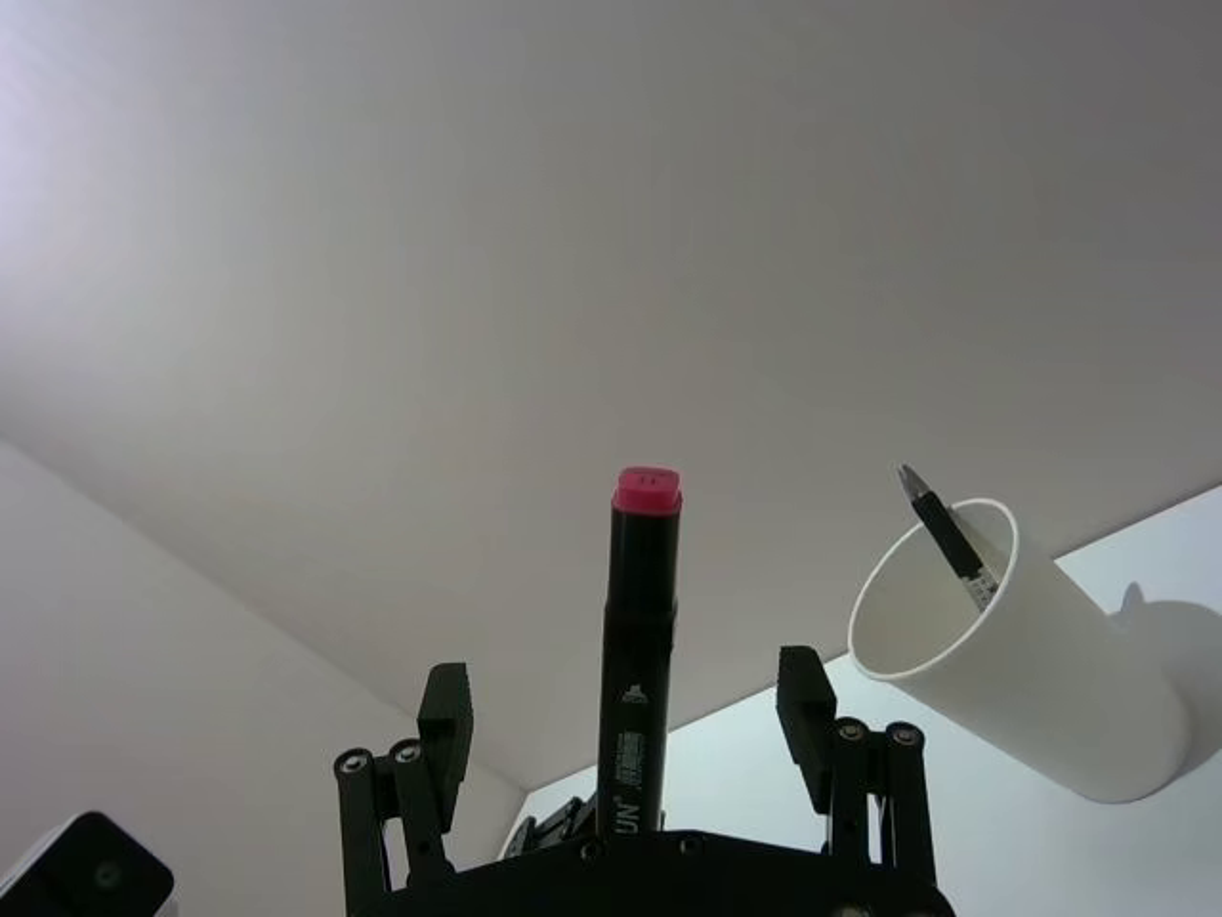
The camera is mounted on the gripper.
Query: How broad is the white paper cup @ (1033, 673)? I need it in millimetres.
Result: 68 millimetres
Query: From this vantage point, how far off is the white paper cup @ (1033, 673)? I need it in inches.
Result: 10.7 inches
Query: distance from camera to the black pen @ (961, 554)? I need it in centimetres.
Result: 32.2 centimetres
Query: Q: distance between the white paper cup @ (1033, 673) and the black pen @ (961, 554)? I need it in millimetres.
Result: 62 millimetres
